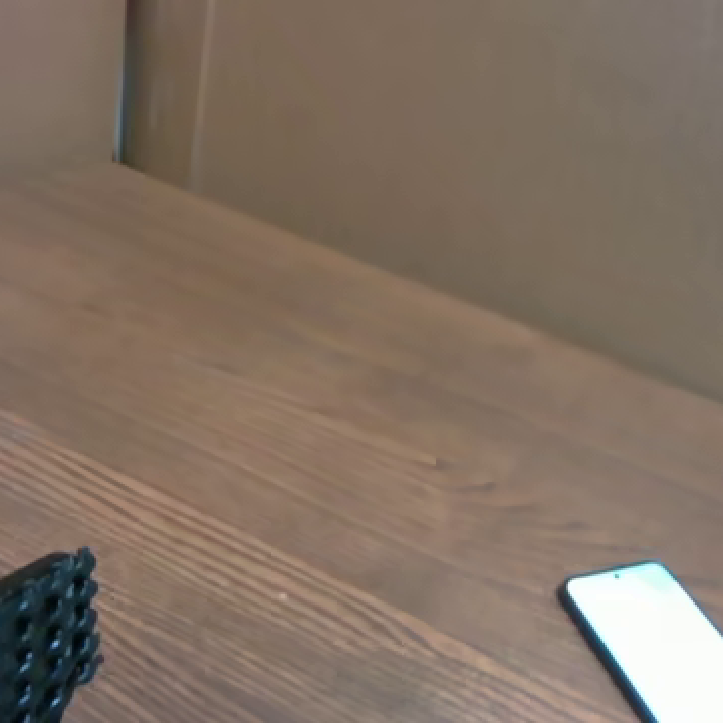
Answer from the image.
Across and up/down, how far is the phone at (687, 681) from where the TCP is pointing? Round it. Write numbers in words. Right: thirteen centimetres, down: twenty centimetres.
Does the TCP fall short of the phone at (687, 681) after 30 centimetres along its heading? Reply YES or NO. NO.
